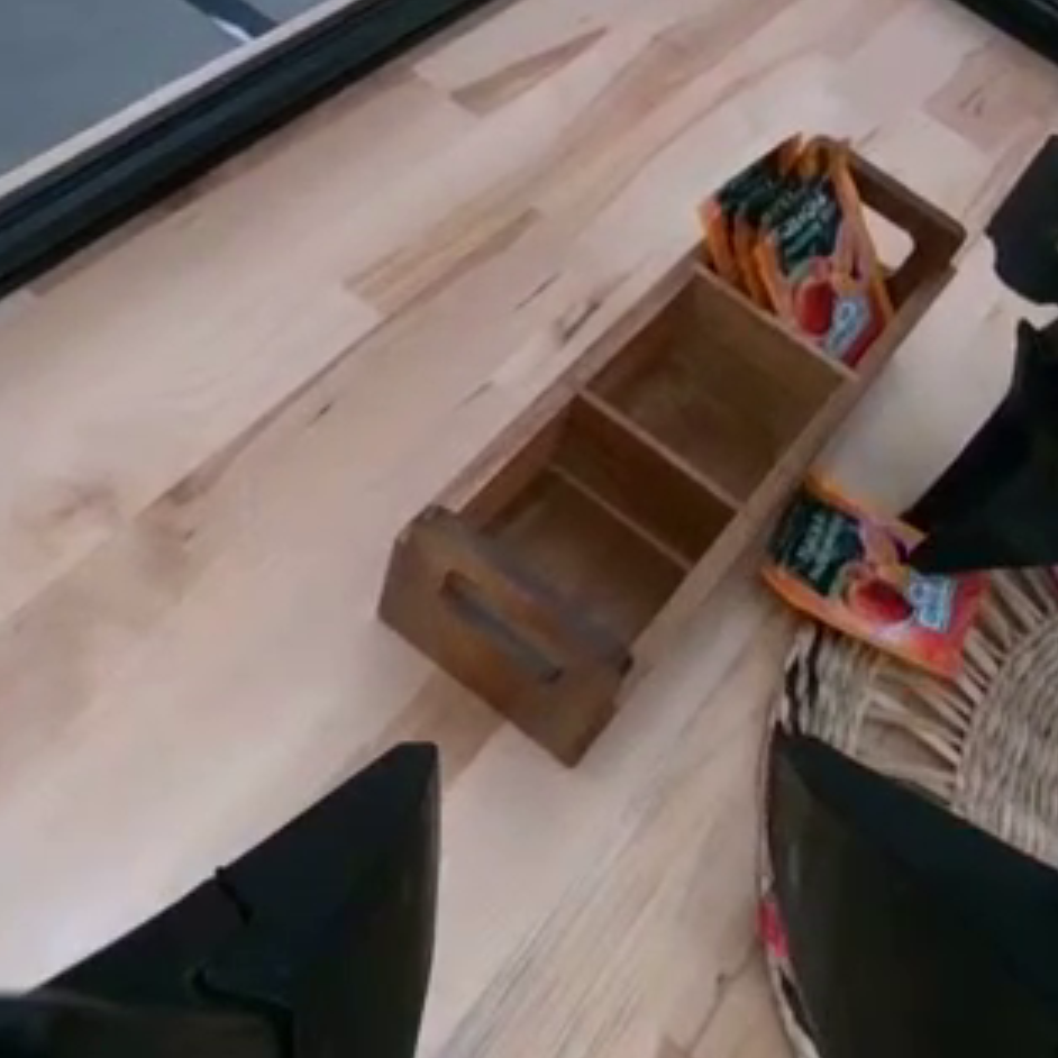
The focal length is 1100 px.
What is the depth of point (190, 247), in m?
0.403
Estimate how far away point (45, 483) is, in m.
0.344
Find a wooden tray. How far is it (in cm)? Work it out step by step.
Pixel: (665, 480)
Endpoints: (591, 352), (776, 513)
Span in the image = sqrt((776 - 591)**2 + (513 - 352)**2) = 245 px
True span ~ 7.8 cm
Depth = focal length * true span / span in the image = 1100 * 7.8 / 245 = 35.0 cm
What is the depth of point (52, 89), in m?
1.622
